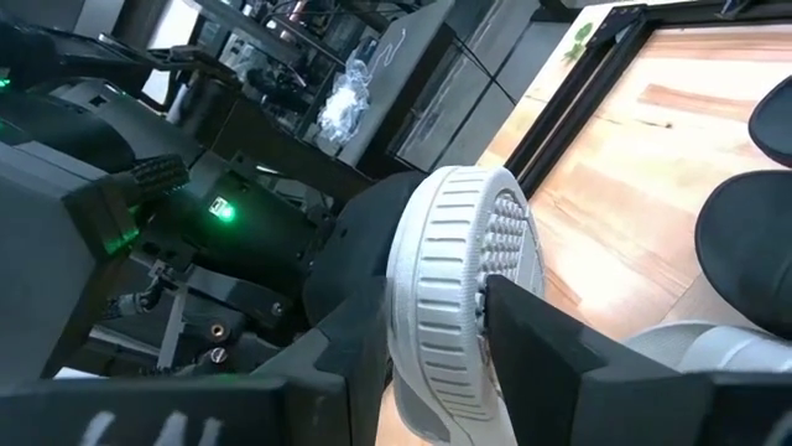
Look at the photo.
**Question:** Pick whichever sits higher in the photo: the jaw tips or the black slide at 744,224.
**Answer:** the black slide at 744,224

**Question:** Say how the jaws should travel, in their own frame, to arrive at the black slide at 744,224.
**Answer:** right by 19.2 centimetres, down by 2.8 centimetres and forward by 12.6 centimetres

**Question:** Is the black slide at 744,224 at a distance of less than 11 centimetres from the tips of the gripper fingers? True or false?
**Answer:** false

